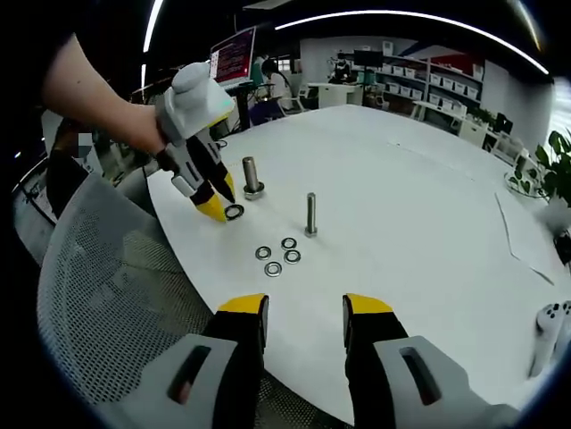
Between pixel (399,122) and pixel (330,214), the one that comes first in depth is pixel (330,214).
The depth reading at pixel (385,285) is 178 mm.
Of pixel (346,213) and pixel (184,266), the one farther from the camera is pixel (346,213).
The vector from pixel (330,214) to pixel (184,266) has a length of 214 mm.
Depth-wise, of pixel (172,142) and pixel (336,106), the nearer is pixel (172,142).
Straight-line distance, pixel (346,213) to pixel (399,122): 730 mm.
